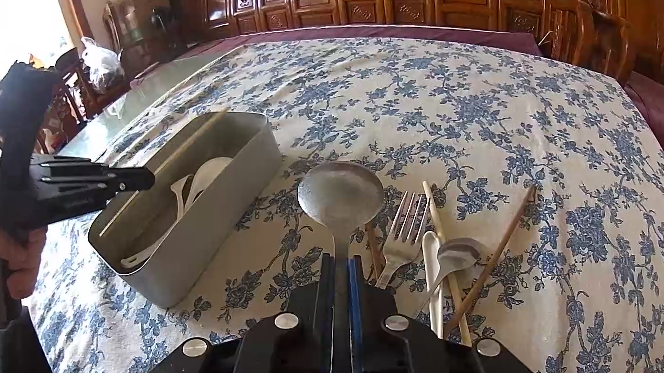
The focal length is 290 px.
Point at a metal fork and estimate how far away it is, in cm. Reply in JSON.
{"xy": [402, 248], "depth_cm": 21.7}
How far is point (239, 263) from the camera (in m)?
0.230
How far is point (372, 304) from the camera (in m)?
0.092
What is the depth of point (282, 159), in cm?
31.5
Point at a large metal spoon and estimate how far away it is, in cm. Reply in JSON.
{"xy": [338, 194], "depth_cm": 15.2}
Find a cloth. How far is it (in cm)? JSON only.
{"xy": [502, 119], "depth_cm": 31.7}
